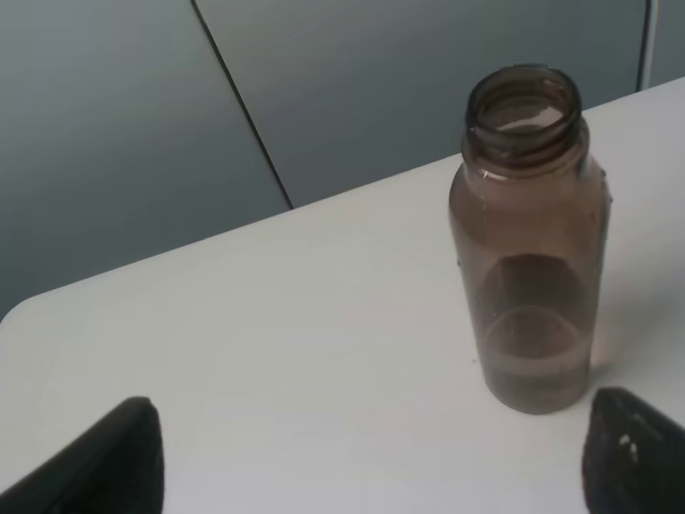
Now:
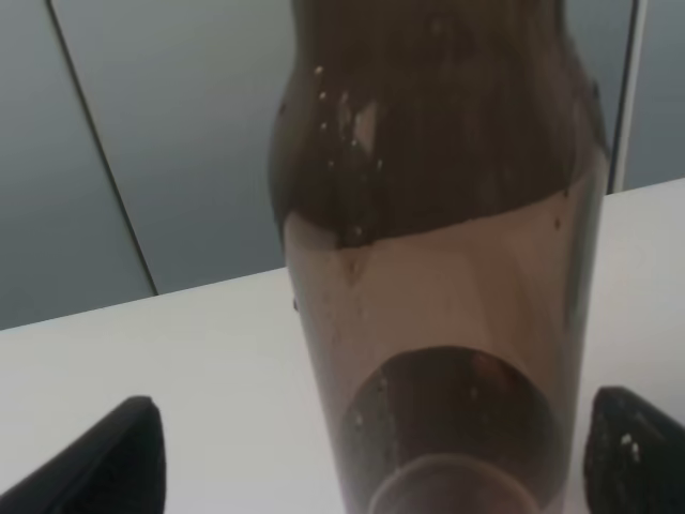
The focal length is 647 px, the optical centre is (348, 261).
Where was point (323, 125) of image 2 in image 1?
[484, 217]
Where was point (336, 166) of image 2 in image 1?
[490, 232]
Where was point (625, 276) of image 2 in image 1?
[645, 171]
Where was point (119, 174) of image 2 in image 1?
[250, 100]
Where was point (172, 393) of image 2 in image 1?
[343, 278]
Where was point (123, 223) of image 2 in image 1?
[255, 135]
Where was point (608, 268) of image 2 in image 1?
[633, 165]
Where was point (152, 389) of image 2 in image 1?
[329, 276]
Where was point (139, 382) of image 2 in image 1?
[319, 272]
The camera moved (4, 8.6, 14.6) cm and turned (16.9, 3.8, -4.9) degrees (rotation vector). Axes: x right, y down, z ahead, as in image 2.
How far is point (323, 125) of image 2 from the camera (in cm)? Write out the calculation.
Same point in image 1: (484, 217)
Lens distortion: small
With the camera's turn undone = (484, 217) rotated by (-16.9, -3.8, 4.9) degrees = (437, 420)
Disparity in y = 420 - 125 = 295 px
Pixels from centre = 420 - 261 = 159 px
Depth = (focal length · move down - pixels from centre · move ahead) / disparity = (647 · 8.6 - 159 · 14.6) / 295 = (5564.2 - 2321.4) / 295 = 3242.8 / 295 = 11.0 cm
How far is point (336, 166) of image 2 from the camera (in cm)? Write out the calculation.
Same point in image 1: (490, 232)
Lens distortion: small
With the camera's turn undone = (490, 232) rotated by (-16.9, -3.8, 4.9) degrees = (443, 436)
Disparity in y = 436 - 166 = 270 px
Pixels from centre = 436 - 261 = 175 px
Depth = (focal length · move down - pixels from centre · move ahead) / disparity = (647 · 8.6 - 175 · 14.6) / 270 = (5564.2 - 2555) / 270 = 3009.2 / 270 = 11.1 cm
